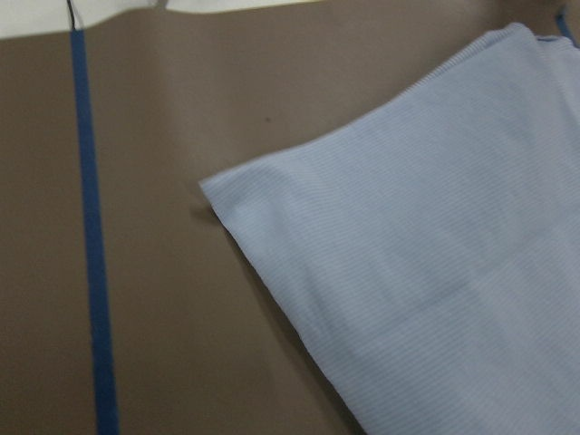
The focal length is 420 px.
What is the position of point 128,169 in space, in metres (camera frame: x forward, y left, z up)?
(0.256, 0.099, 0.030)

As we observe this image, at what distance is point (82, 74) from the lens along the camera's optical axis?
0.274 metres

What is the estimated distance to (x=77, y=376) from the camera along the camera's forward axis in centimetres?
20.9

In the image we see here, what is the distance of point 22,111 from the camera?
25.5cm

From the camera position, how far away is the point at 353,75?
32.7 centimetres

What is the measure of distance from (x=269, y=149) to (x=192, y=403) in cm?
16.1

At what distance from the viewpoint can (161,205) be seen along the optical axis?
0.827ft

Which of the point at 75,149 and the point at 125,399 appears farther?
the point at 75,149

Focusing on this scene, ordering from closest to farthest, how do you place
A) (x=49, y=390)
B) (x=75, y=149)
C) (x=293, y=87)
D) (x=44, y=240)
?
(x=49, y=390)
(x=44, y=240)
(x=75, y=149)
(x=293, y=87)

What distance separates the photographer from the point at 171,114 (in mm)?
278

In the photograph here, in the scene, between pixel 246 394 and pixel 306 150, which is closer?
pixel 246 394

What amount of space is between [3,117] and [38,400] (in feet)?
0.538

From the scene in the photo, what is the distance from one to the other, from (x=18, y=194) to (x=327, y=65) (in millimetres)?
229

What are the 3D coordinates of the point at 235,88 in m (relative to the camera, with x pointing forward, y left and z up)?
(0.299, 0.039, 0.093)

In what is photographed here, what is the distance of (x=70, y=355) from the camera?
0.694 ft

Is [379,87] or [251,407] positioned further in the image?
[379,87]

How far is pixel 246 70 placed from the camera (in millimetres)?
308

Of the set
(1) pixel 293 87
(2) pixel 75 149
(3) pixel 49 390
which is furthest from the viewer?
(1) pixel 293 87

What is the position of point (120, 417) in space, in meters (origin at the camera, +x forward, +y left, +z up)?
(0.206, 0.083, -0.097)

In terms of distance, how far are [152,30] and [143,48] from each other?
0.019 m

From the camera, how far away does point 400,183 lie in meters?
0.275

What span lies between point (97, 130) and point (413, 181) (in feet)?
0.667

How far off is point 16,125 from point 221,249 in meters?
0.143
